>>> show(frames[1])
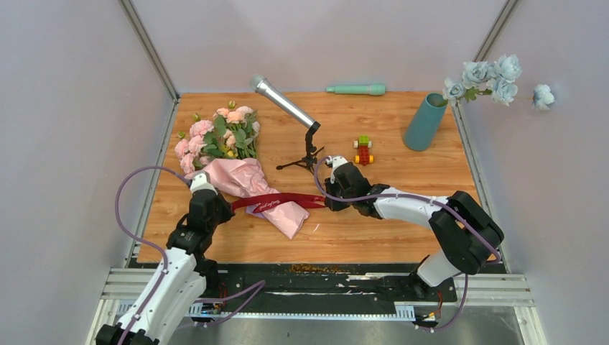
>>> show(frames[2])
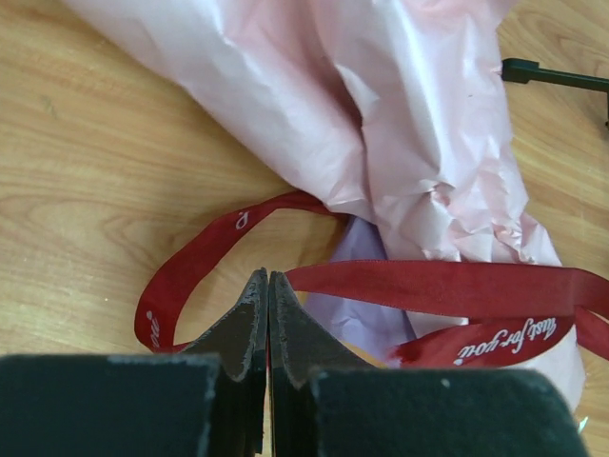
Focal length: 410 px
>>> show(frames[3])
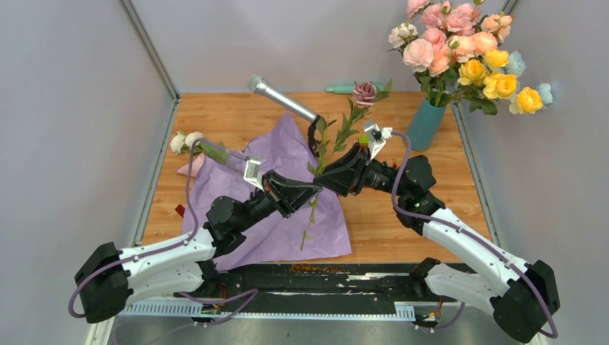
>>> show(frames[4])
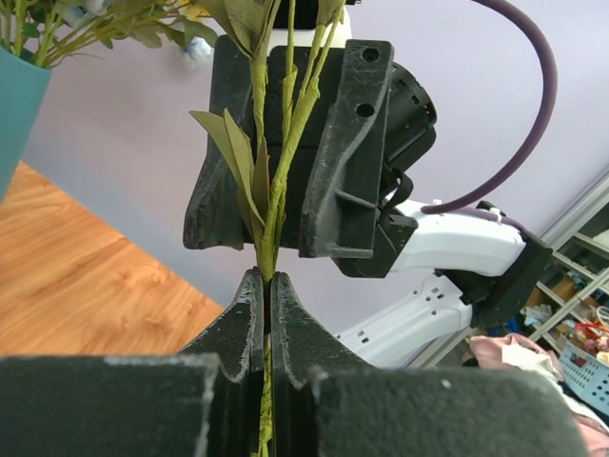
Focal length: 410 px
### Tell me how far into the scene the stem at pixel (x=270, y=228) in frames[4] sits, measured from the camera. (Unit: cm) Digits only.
13.2

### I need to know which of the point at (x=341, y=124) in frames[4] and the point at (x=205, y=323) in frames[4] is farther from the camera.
point at (x=205, y=323) in frames[4]

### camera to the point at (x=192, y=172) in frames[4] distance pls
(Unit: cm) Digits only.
74.0

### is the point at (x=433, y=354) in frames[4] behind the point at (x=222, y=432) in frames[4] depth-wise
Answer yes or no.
Yes

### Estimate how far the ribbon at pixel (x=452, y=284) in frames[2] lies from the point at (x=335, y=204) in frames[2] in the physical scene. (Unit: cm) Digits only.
6.0

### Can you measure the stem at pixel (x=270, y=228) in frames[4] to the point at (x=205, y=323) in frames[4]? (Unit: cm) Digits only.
58.7

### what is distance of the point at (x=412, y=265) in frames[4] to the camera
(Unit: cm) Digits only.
39.8

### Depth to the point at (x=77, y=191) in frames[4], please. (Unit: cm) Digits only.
75.5

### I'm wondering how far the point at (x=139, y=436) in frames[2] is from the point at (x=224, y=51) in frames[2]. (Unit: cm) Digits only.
12.4

